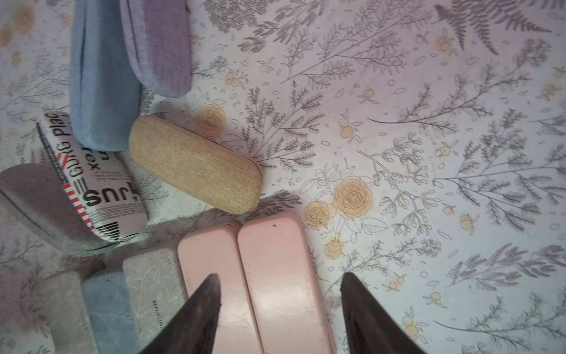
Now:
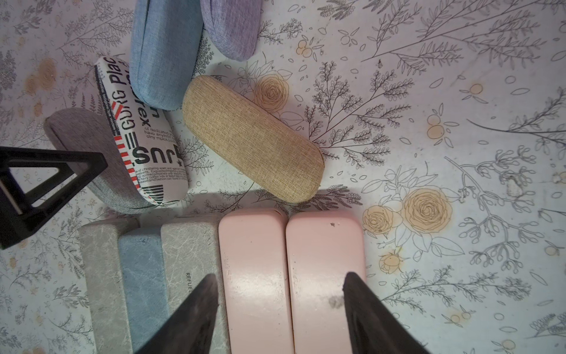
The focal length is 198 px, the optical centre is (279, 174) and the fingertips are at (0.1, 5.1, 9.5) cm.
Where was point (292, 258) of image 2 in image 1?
[246, 264]
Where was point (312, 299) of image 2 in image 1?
[273, 299]
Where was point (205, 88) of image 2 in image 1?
[146, 126]
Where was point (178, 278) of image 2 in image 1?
[145, 308]
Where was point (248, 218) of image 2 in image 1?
[203, 236]
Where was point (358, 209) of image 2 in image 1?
[299, 207]
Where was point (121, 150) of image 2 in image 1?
[72, 197]
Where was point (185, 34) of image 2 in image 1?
[122, 82]
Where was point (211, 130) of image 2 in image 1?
[157, 163]
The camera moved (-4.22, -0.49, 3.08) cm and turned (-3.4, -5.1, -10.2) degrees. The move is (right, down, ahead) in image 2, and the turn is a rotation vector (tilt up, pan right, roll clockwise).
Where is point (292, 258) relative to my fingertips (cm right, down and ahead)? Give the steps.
Same point in image 1: (246, 264)
Lens distortion: small
Without the rotation = (246, 264) rotated by (3.4, 5.1, 10.2) degrees = (251, 244)
Disparity in x = 251 − 292 = -41 px
Pixels from centre = 251 − 279 = -28 px
Depth = (focal length × move right − pixels from centre × move ahead) ÷ disparity = (198 × (-4.22) − (-28) × 3.08) ÷ (-41) = (-835.56 − (-86.24)) ÷ (-41) = -749.32 ÷ (-41) = 18.3 cm
Right of the camera ≈ 1.2 cm
Down from the camera ≈ 7.2 cm
From the fingertips = (right, down, depth) − fingertips = (1.2, 7.2, 18.3) − (0.1, 5.1, 9.5) = (1.1, 2.1, 8.8) cm
Between the fingers? no
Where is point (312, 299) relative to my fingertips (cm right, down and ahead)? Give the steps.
Same point in image 1: (273, 299)
Lens distortion: small
Without the rotation = (273, 299) rotated by (3.4, 5.1, 10.2) degrees = (270, 281)
Disparity in x = 270 − 312 = -42 px
Pixels from centre = 270 − 279 = -9 px
Depth = (focal length × move right − pixels from centre × move ahead) ÷ disparity = (198 × (-4.22) − (-9) × 3.08) ÷ (-42) = (-835.56 − (-27.72)) ÷ (-42) = -807.84 ÷ (-42) = 19.2 cm
Right of the camera ≈ 3.2 cm
Down from the camera ≈ 11.3 cm
From the fingertips = (right, down, depth) − fingertips = (3.2, 11.3, 19.2) − (0.1, 5.1, 9.5) = (3.1, 6.2, 9.7) cm
Between the fingers? no
